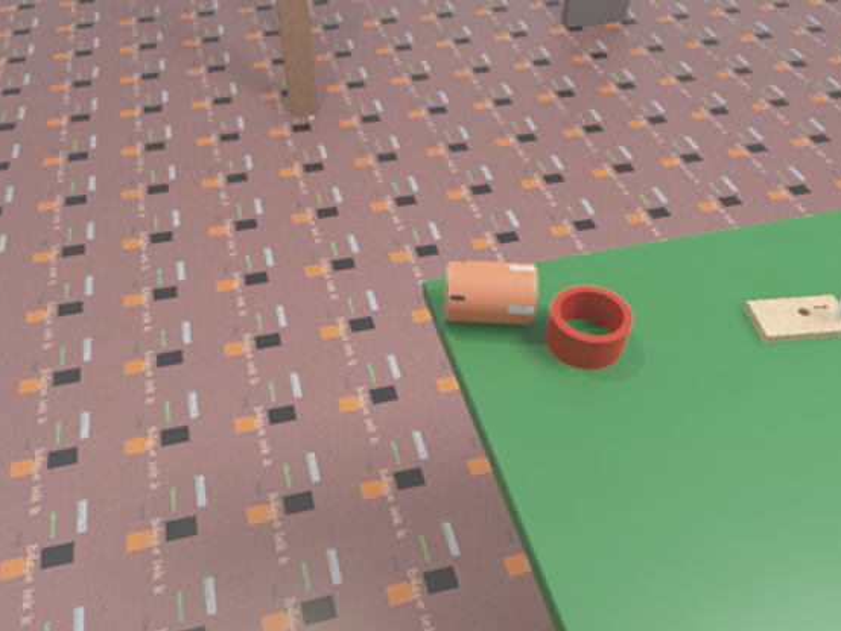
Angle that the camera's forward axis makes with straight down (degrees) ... 45
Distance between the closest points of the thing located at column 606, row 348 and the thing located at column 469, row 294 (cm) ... 1.7
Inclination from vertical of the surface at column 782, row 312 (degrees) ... 90
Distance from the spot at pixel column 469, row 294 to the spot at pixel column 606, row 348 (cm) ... 17.1
